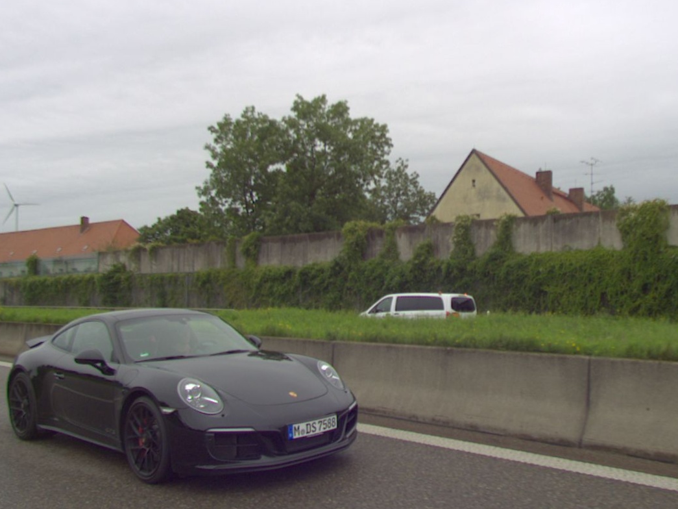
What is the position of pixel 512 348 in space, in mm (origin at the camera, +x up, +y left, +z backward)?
(-961, -1835, -6681)

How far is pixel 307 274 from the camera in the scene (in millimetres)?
42802

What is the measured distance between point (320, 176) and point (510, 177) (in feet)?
47.6

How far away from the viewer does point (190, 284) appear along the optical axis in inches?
2051

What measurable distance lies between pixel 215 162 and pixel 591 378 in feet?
162

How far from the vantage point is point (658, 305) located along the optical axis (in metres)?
28.7

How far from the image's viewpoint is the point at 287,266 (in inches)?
1797

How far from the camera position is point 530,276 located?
106 feet

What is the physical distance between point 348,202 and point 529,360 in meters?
40.6

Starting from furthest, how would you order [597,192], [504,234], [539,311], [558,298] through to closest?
[597,192] → [504,234] → [558,298] → [539,311]

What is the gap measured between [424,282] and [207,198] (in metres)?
24.3

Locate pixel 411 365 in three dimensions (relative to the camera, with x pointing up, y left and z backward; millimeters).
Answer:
(-1249, -842, -7392)

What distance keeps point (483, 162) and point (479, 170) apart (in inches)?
22.9

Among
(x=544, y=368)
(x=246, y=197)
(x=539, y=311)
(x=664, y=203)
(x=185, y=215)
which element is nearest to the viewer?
(x=544, y=368)

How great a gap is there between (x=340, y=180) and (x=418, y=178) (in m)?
25.8

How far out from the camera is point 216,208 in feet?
184

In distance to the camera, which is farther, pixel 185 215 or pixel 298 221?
pixel 185 215

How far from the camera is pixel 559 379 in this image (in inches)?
241

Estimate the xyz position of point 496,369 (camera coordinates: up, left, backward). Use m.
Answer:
(-1.16, -1.65, -6.63)

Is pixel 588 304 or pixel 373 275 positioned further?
pixel 373 275

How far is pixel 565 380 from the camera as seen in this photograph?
6030mm

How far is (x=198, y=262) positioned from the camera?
2052 inches

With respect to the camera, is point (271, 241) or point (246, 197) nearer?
point (271, 241)
